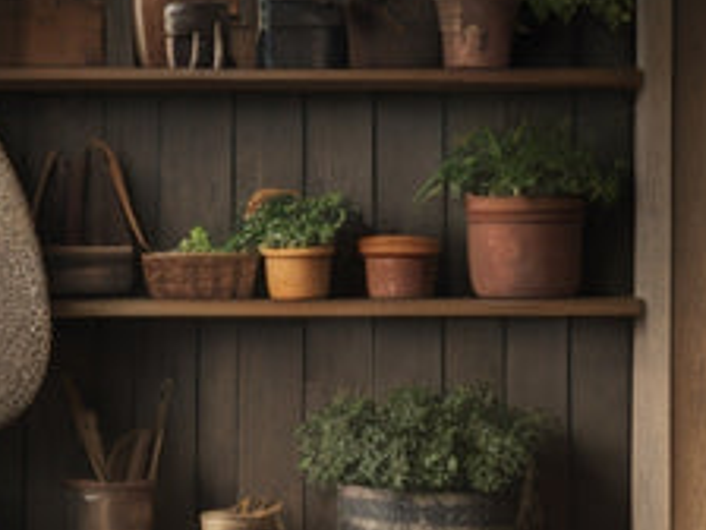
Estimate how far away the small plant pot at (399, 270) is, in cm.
392.0
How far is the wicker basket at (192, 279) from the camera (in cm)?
391.2
